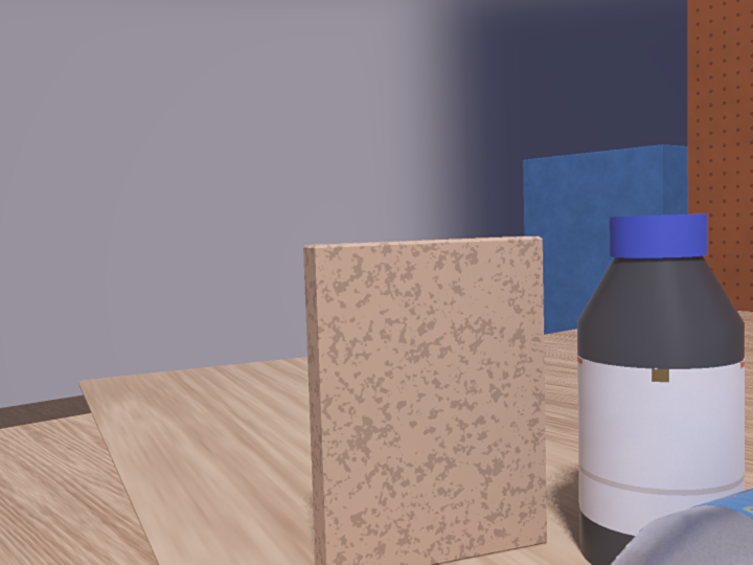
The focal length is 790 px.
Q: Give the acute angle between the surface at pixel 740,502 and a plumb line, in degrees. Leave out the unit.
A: 85
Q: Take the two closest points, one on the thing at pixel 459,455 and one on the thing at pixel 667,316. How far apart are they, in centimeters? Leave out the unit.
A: 1.1
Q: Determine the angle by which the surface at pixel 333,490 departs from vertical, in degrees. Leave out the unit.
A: 0
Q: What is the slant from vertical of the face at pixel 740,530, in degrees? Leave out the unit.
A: 71
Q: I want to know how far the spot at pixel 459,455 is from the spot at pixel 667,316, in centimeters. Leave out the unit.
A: 8.0
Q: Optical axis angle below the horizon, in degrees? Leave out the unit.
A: 4
